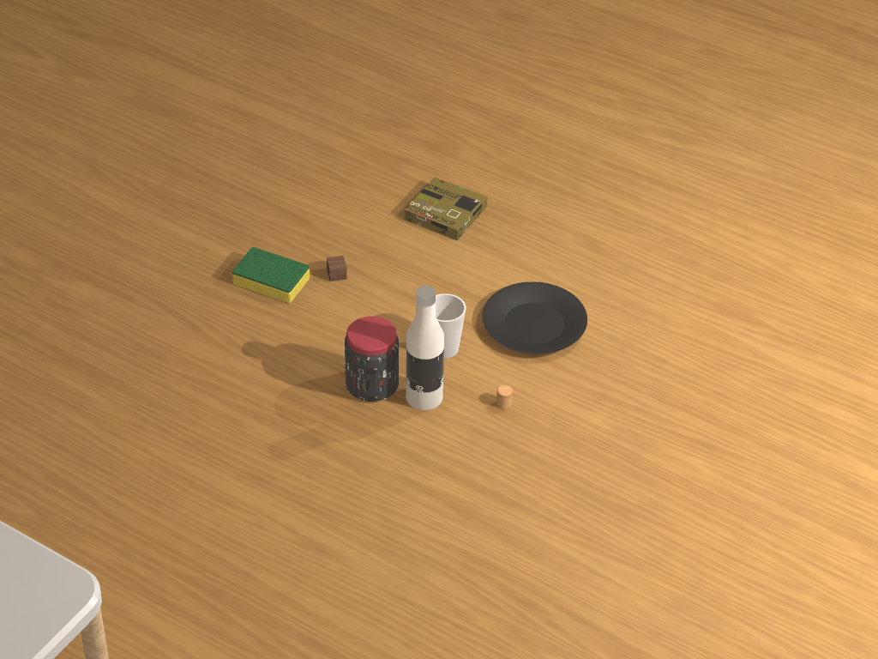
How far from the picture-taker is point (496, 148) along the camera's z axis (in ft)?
12.06

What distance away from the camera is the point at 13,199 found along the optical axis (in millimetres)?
3548

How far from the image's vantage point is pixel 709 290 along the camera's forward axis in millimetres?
3400

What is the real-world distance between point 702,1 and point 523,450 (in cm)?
132.1

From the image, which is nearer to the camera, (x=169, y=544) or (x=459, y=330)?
(x=169, y=544)

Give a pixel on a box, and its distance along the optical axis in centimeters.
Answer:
[445, 208], 350.7 centimeters

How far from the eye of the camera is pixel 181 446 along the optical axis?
3116 millimetres

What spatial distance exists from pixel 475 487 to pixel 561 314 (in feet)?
1.38

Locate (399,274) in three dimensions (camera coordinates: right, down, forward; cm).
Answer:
(-6.8, -9.6, 341.8)

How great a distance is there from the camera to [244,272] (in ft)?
11.06

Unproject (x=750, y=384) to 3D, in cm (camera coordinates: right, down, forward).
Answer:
(51.2, 9.1, 323.5)

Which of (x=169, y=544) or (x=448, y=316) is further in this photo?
(x=448, y=316)

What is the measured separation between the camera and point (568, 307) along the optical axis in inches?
131.75

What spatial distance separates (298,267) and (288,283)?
45 mm

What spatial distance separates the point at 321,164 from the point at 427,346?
2.201 feet

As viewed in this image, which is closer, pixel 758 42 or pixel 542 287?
pixel 542 287

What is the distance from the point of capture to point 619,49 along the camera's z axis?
3.91m

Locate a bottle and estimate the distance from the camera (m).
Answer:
(424,353), 3.095 m

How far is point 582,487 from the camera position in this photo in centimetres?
306.6
